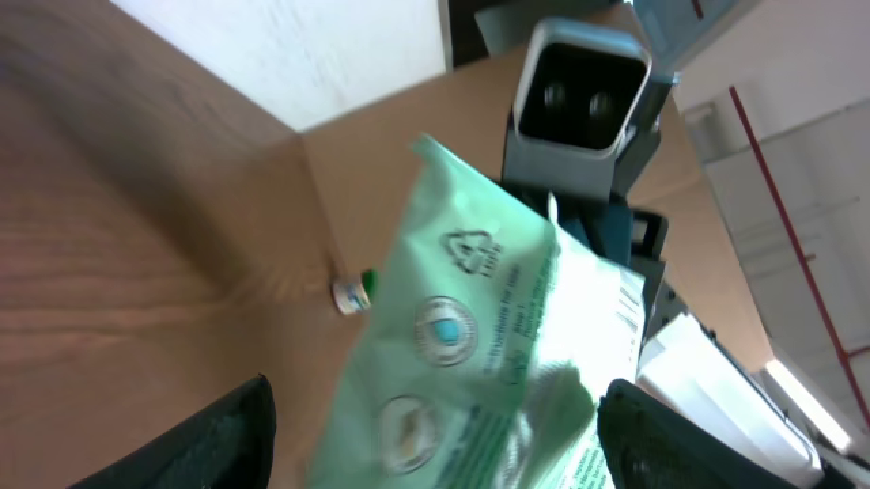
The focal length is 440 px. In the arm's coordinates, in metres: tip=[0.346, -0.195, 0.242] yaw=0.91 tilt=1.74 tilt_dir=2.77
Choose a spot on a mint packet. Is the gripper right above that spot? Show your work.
Mint packet: at (499, 341)
Going straight down, the gripper lands at: (432, 400)
Offset right in the picture ≈ -0.002 m
Offset up in the picture ≈ 0.005 m
Picture right, in the arm's axes = (cos(yaw), sin(yaw)) = (cos(0.91), sin(0.91)) = (0.614, 0.790)
Picture up, in the arm's axes = (-sin(yaw), cos(yaw)) = (-0.790, 0.614)
Move = offset right * picture right + offset up * picture up = -0.002 * (0.614, 0.790) + 0.005 * (-0.790, 0.614) = (-0.005, 0.001) m
Target = tip + move = (0.346, -0.195) + (-0.005, 0.001) = (0.341, -0.194) m
Distance to move = sqrt((-0.005)^2 + 0.001^2) = 0.005 m
Lined up (within 0.02 m)? 0.005 < 0.02, so yes
